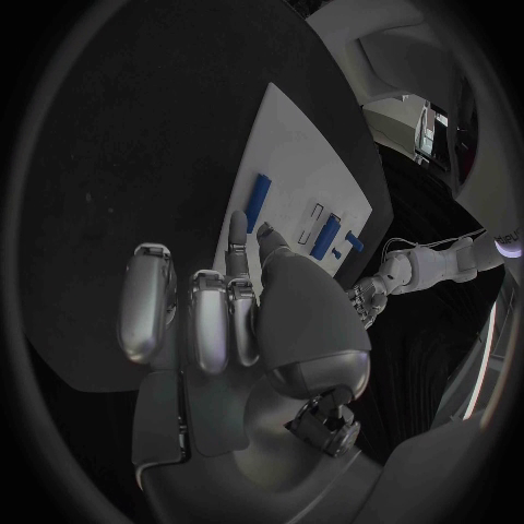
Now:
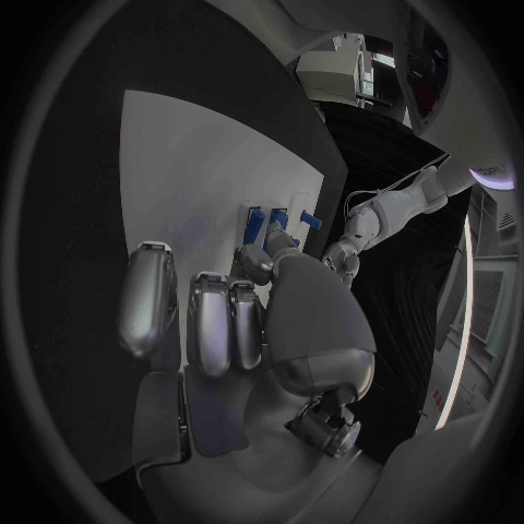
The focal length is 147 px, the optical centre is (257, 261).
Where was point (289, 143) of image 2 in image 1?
[353, 169]
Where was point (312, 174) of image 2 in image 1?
[363, 203]
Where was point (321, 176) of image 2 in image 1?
[370, 208]
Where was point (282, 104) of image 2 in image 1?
[354, 137]
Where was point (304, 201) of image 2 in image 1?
[352, 223]
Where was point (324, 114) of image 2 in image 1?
[382, 157]
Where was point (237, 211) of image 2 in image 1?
[307, 201]
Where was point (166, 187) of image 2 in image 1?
[274, 156]
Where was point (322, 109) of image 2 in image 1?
[380, 152]
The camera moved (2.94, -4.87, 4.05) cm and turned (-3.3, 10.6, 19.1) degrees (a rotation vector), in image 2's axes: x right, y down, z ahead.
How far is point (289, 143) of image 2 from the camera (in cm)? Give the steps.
Same point in image 1: (353, 169)
Lens distortion: too large to triangulate
Estimated depth ≈ 18.2 cm
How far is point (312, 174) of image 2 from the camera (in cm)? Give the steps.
Same point in image 1: (363, 203)
Lens distortion: too large to triangulate
Estimated depth ≈ 27.3 cm
